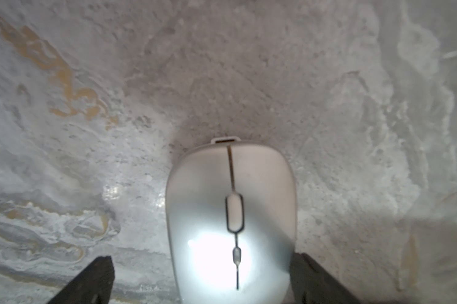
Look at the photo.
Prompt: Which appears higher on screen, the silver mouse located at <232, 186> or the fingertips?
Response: The silver mouse located at <232, 186>.

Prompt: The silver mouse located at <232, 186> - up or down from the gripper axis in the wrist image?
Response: Up.

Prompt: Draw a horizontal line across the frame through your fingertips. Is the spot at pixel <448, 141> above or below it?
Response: Above.

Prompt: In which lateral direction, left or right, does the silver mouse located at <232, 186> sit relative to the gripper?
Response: Right.

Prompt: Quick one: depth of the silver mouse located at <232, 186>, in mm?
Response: 82 millimetres.

